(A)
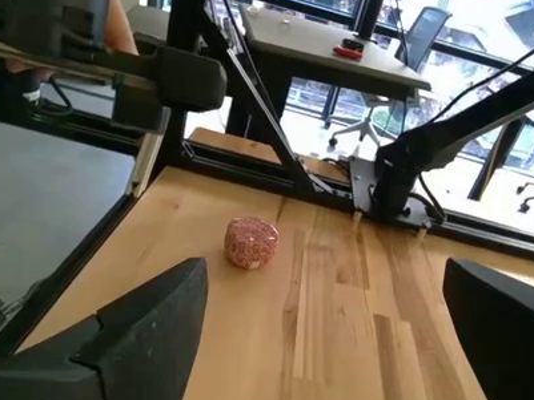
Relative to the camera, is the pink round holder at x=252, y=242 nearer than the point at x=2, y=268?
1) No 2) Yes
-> 2
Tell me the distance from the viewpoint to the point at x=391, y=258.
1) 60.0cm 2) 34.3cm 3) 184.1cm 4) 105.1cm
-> 1
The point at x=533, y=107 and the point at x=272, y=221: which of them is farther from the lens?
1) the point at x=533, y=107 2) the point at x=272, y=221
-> 2
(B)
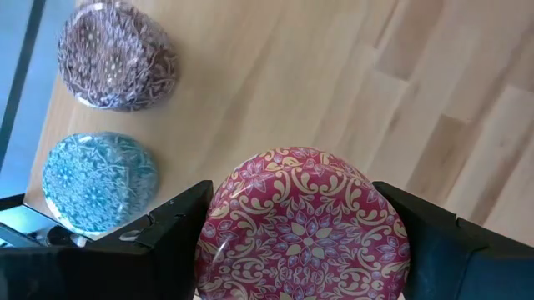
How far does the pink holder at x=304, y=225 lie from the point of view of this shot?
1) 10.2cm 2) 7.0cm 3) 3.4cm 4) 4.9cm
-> 2
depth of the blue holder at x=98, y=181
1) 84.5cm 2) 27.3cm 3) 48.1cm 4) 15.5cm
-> 4
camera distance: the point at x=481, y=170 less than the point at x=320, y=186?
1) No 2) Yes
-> 1
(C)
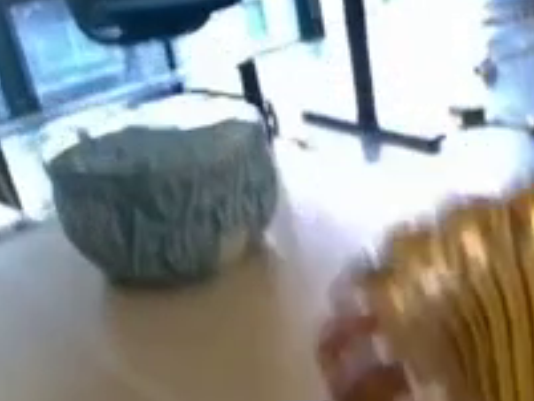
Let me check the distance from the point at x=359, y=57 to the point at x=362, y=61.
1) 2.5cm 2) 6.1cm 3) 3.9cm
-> 1
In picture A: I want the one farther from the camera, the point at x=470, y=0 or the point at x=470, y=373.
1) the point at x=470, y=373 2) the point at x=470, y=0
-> 2
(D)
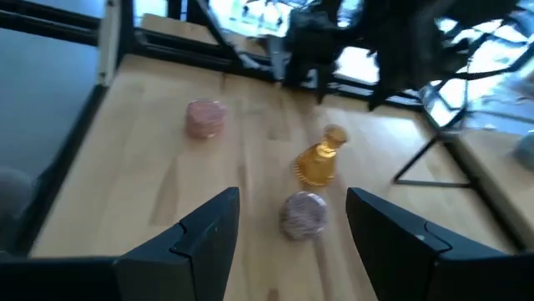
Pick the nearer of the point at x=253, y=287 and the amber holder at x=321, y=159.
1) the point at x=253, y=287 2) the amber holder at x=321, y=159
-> 1
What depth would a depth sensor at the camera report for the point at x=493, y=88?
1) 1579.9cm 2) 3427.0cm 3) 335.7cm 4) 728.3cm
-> 3
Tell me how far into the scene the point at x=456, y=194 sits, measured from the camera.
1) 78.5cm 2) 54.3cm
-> 2
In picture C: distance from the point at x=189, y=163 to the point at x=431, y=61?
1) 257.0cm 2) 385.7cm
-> 2
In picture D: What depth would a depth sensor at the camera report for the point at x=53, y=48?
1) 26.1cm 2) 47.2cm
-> 2
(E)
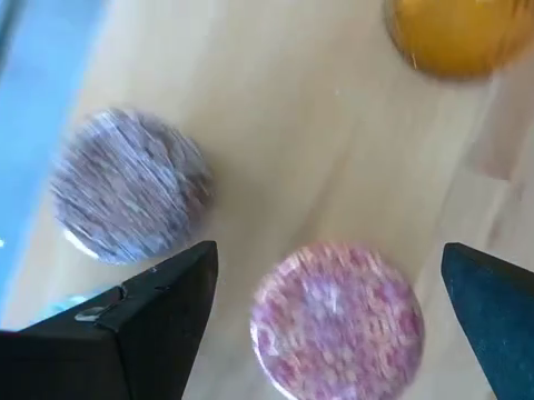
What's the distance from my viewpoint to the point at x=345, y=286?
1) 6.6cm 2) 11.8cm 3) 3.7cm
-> 2
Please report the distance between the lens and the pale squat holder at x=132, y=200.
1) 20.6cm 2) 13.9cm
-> 2
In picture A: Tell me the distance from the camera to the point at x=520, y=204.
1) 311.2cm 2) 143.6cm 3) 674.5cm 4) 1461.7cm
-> 1
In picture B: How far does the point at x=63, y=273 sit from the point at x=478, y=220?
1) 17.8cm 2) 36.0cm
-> 2
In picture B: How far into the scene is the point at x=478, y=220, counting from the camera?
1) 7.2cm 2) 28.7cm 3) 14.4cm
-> 2
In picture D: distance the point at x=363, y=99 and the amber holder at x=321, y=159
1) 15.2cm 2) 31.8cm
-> 2
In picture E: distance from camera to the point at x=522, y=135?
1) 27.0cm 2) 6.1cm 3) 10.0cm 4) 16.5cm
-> 1
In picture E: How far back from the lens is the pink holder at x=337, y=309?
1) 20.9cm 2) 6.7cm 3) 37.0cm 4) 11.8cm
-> 4
